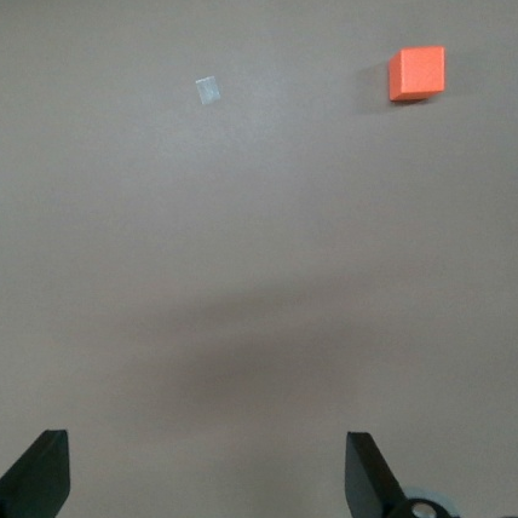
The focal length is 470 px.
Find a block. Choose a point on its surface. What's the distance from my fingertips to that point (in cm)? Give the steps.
Where the fingertips would meet: at (209, 441), depth ≈ 16.4 cm
Block: at (416, 68), depth ≈ 52.3 cm
Forward = object depth − fingertip depth = 52.3 − 16.4 = 35.9 cm
Right of the fingertips ≈ 21.0 cm
Down from the fingertips ≈ -28.2 cm
Straight-line distance = √(forward² + right² + down²) = √(35.9² + 21.0² + (-28.2)²) = 50.2 cm
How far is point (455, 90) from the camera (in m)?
0.574
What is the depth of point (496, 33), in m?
0.562
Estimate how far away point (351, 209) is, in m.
0.601
